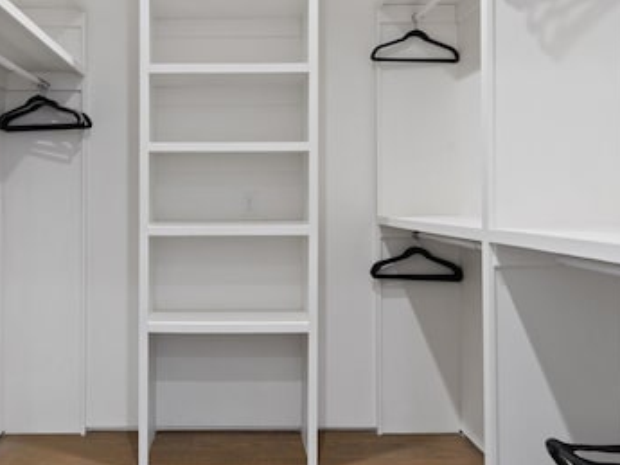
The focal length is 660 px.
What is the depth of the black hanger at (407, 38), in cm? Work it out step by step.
Endpoints: (370, 52), (459, 52)
Real size ≈ 38.2 cm
Size in the image = 459 - 370 = 89 px
Distance = focal length · real size / size in the image = 660 · 38.2 / 89 = 283.3 cm
